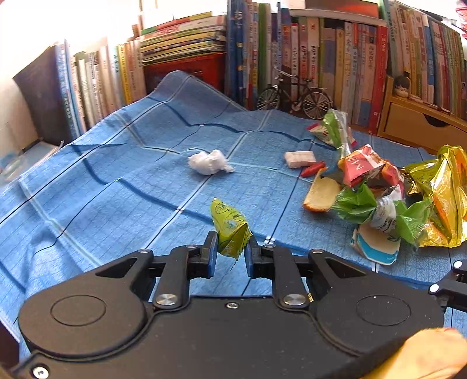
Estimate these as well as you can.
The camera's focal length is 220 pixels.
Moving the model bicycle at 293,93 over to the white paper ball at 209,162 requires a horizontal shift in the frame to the left.
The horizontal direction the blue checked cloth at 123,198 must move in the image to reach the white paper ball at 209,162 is right.
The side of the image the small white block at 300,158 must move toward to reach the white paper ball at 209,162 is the left.
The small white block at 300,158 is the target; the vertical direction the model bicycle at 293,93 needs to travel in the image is down.
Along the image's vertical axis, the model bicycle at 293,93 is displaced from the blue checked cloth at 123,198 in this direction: up.
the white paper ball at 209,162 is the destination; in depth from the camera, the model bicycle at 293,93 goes closer
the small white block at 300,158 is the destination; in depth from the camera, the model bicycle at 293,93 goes closer
